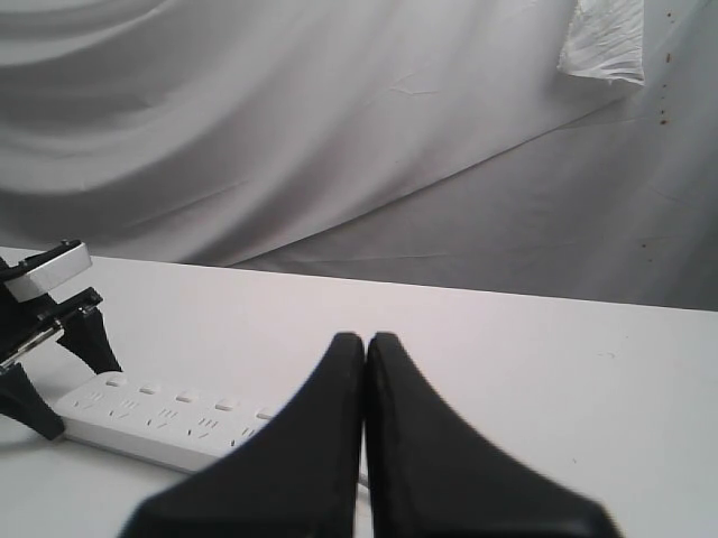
> Who is nearer to the camera, the power strip at (135,420) or the spot at (117,191)? Reply in plain English.
Looks like the power strip at (135,420).
> Which is farther away in this picture, the spot at (26,120) or the spot at (642,50)? Reply in plain English.
The spot at (26,120) is the farther one.
> Camera-to-spot at (371,417) range? Reply in plain English.
Maybe 100 millimetres.
> For this image, is the spot at (34,209) less than 4000 millimetres away from the camera?
yes
> The spot at (71,365) or the spot at (677,427), farther from camera? Reply in plain English.
Farther: the spot at (71,365)
